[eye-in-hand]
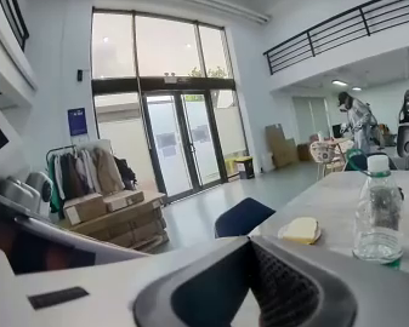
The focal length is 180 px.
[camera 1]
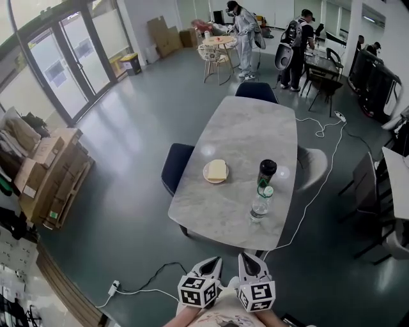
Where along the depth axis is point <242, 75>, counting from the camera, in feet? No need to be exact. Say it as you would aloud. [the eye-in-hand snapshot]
fifteen feet
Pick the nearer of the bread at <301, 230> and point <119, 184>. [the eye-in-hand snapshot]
the bread at <301, 230>
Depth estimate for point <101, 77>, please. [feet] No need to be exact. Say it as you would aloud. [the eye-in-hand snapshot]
eleven feet
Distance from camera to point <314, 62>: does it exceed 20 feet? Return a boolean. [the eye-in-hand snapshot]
false
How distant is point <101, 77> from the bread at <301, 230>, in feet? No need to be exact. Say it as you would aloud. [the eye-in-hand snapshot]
thirteen feet
